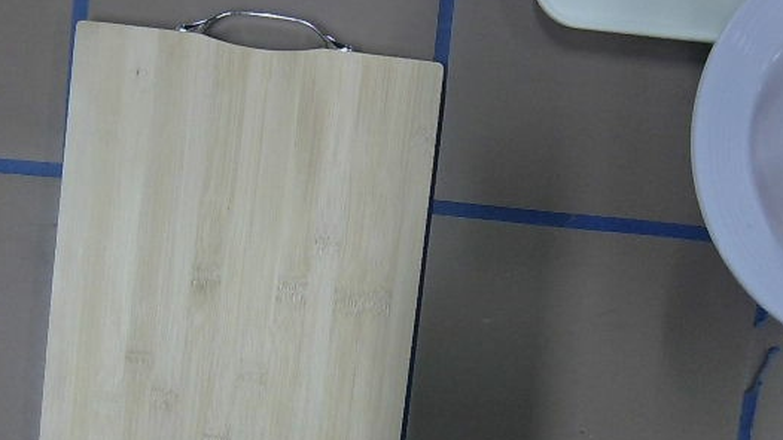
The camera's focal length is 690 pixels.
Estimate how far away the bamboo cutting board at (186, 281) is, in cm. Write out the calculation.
Actual span ≈ 24.1 cm
Endpoints: (56, 267), (414, 306)
Apparent span = √((414 − 56)² + (306 − 267)²) = 360 px
Depth = focal length × actual span ÷ apparent span = 690 × 24.1 ÷ 360 = 46.2 cm
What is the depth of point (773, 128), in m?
0.406
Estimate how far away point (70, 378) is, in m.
0.466
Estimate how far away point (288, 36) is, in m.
0.461
